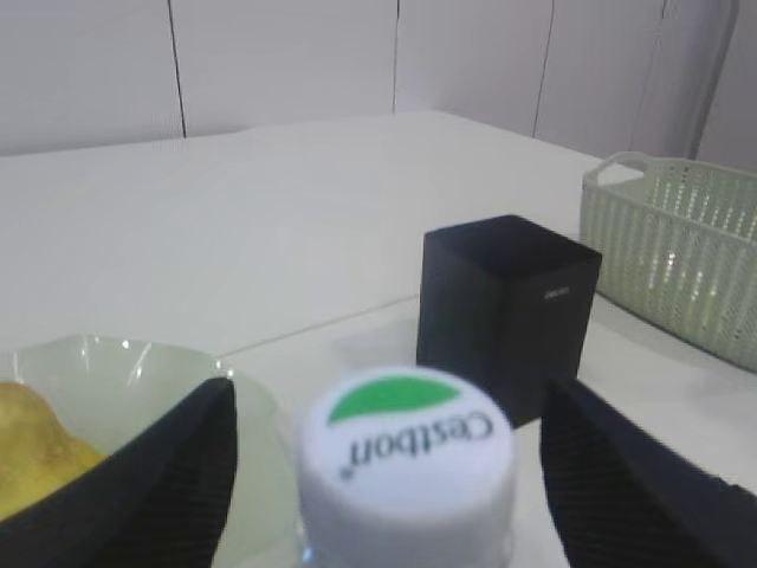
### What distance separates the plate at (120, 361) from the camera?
13 in.

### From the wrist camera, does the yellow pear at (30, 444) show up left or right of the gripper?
Left.

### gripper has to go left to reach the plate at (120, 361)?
Yes.

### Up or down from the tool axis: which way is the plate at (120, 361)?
Down.

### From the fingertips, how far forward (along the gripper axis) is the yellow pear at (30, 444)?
3 in.

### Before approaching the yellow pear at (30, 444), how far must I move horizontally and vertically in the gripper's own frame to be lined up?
Left: 5 in / down: 3 in.

